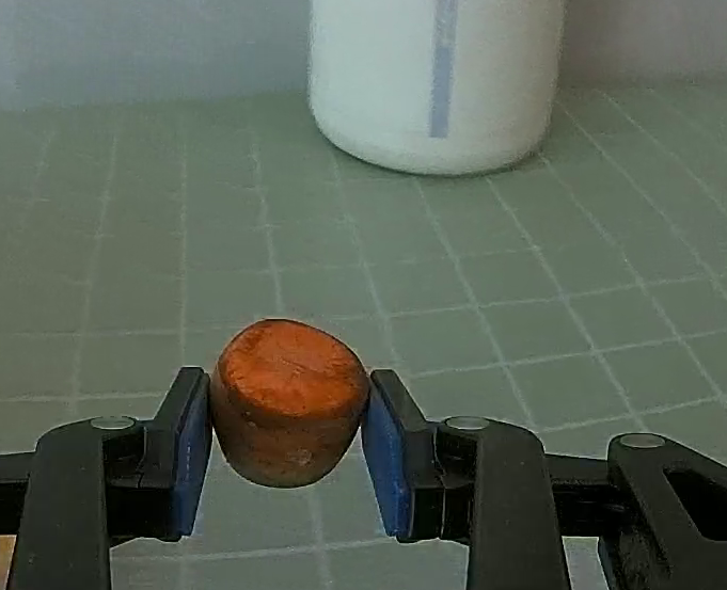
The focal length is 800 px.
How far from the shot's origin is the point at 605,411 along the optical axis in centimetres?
26.6

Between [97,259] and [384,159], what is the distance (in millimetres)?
148

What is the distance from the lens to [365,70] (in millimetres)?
367

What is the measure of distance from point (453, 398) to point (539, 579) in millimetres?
198

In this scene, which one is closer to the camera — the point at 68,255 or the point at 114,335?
the point at 114,335

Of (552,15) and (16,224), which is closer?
(16,224)

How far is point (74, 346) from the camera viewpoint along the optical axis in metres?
0.281

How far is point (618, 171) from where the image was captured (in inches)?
15.92

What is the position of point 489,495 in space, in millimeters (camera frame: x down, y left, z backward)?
(23, -14, -89)

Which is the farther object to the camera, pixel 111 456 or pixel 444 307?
pixel 444 307

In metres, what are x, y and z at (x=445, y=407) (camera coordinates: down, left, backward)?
(0.038, -0.028, -0.266)

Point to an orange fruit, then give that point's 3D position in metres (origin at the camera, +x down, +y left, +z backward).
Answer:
(286, 412), at (0.020, 0.013, -0.134)

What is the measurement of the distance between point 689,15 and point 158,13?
0.357 meters

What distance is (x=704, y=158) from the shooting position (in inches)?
16.58

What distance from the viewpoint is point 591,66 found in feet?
1.678

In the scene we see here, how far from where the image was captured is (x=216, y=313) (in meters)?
0.302

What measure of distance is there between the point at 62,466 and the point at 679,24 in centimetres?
53.0

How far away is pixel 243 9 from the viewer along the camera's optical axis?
0.452 metres
